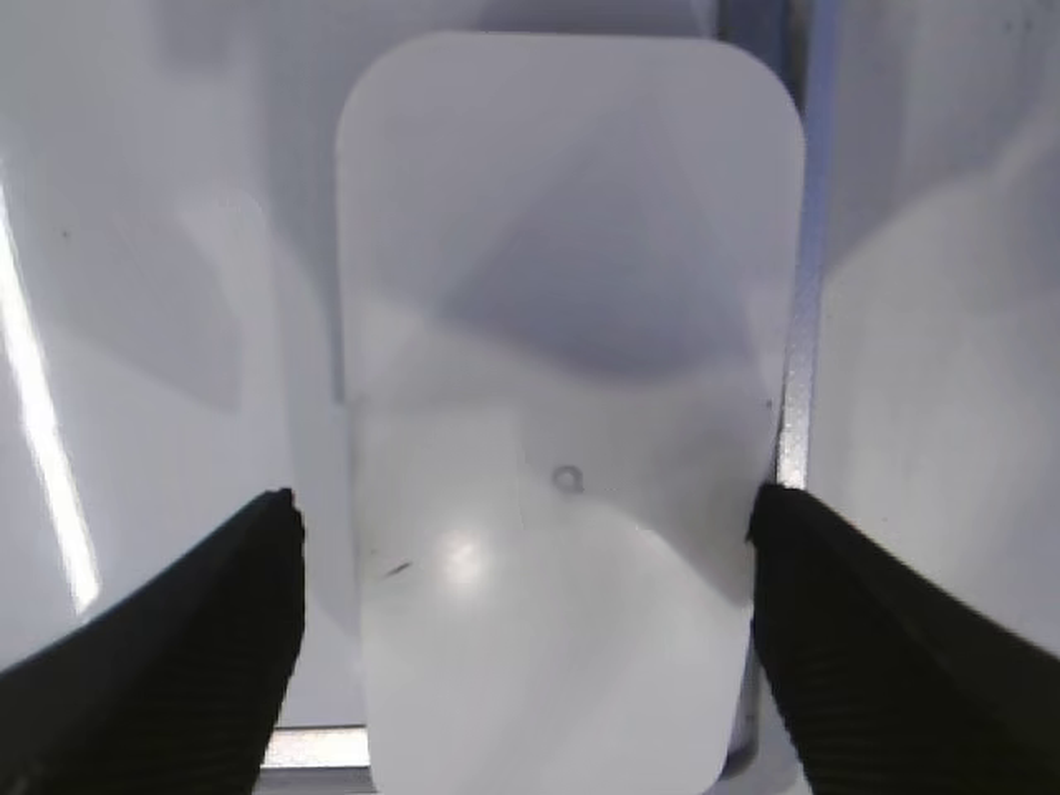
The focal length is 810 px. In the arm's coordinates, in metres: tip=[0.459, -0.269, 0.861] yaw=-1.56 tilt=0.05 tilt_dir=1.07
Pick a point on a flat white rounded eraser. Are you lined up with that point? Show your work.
Flat white rounded eraser: pixel (565, 416)
Spot straight below the gripper: (526, 528)
Offset right in the picture ≈ 0.005 m
Offset up in the picture ≈ 0.018 m
Picture right, in the arm's axes = (cos(yaw), sin(yaw)) = (cos(-1.56), sin(-1.56)) = (0.011, -1.000)
Picture up, in the arm's axes = (-sin(yaw), cos(yaw)) = (1.000, 0.011)
Move = offset right × picture right + offset up × picture up = 0.005 × (0.011, -1.000) + 0.018 × (1.000, 0.011) = (0.018, -0.005) m
Target = tip + move = (0.459, -0.269) + (0.018, -0.005) = (0.477, -0.274) m
Length of the move = √(0.018² + (-0.005)²) = 0.019 m
Lined up (within 0.02 m)? 0.019 < 0.02, so yes
